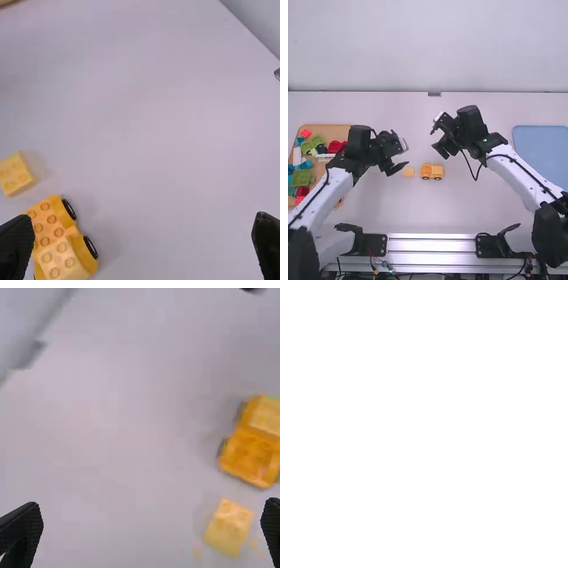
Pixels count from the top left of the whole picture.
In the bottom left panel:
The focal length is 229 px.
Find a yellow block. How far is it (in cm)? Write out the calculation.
Pixel: (229, 528)
Edges: (218, 549), (240, 505)
Span in pixels = √((240 - 218)² + (549 - 505)²) = 49 px
Physical span ≈ 4.5 cm
Distance = focal length × physical span / span in pixels = 229 × 4.5 / 49 = 21.0 cm
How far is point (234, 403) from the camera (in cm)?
28.2
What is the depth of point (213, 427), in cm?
27.7
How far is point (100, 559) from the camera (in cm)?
25.0
